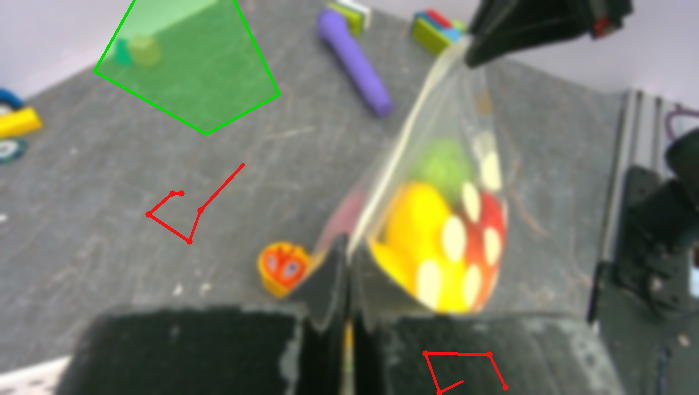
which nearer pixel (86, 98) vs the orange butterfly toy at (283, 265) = the orange butterfly toy at (283, 265)
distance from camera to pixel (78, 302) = 31.4 centimetres
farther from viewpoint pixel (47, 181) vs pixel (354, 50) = pixel (354, 50)
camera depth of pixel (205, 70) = 52.3 centimetres
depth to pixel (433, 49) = 60.4 centimetres
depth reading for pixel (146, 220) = 36.8 centimetres
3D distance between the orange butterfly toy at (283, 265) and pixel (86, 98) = 37.9 centimetres
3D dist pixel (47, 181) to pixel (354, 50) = 41.8 centimetres
